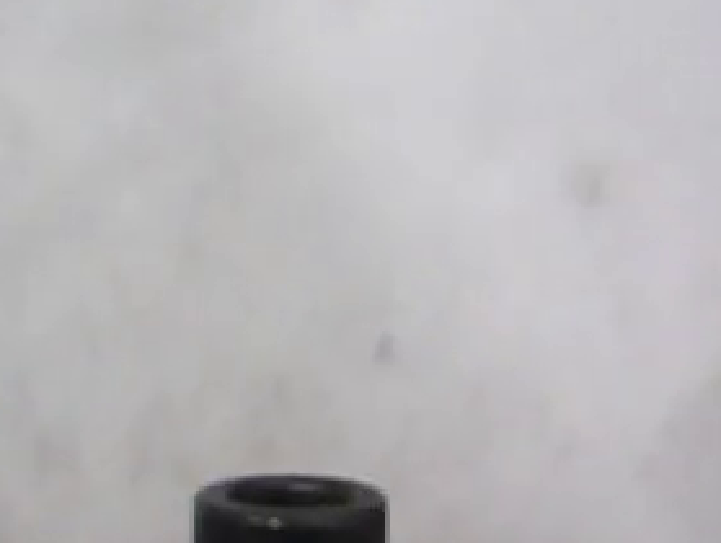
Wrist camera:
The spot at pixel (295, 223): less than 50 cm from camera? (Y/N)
Y
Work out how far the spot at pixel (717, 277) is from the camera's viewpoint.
27.5 cm
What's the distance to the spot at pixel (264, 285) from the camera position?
27.2 cm
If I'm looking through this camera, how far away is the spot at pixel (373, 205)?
27.7 cm
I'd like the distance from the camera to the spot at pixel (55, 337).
26.9 cm
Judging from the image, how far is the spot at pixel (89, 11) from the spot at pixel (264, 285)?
7.4 cm
